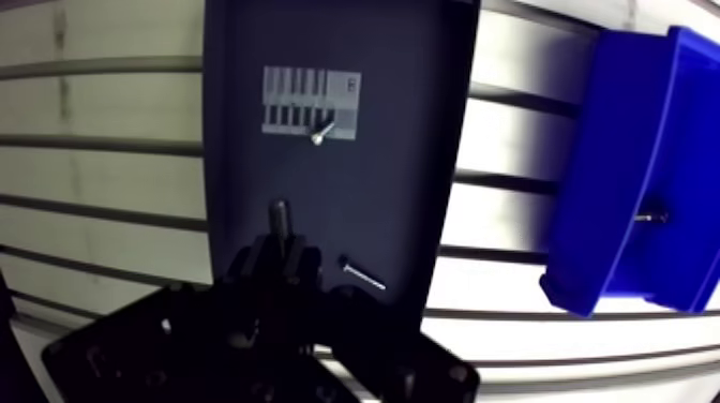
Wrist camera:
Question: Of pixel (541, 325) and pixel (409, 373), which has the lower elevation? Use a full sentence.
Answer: Of pixel (541, 325) and pixel (409, 373), pixel (541, 325) is lower.

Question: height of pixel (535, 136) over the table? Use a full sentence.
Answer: Pixel (535, 136) is 0.0 centimetres above the table.

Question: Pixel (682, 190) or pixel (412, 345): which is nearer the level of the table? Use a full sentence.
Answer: The one that's lower is pixel (682, 190).

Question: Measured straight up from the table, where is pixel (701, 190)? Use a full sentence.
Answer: Measured up from the table, pixel (701, 190) is at 3.6 centimetres.

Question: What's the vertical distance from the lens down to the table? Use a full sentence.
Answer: The lens's height over the table is 21.7 centimetres.

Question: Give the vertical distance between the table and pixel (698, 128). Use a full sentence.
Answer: Relative to the table, the height of pixel (698, 128) is 1.7 centimetres.

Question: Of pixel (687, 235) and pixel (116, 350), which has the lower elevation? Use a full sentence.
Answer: Of pixel (687, 235) and pixel (116, 350), pixel (687, 235) is lower.

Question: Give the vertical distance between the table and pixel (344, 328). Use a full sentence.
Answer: Measured up from the table, pixel (344, 328) is at 12.3 centimetres.

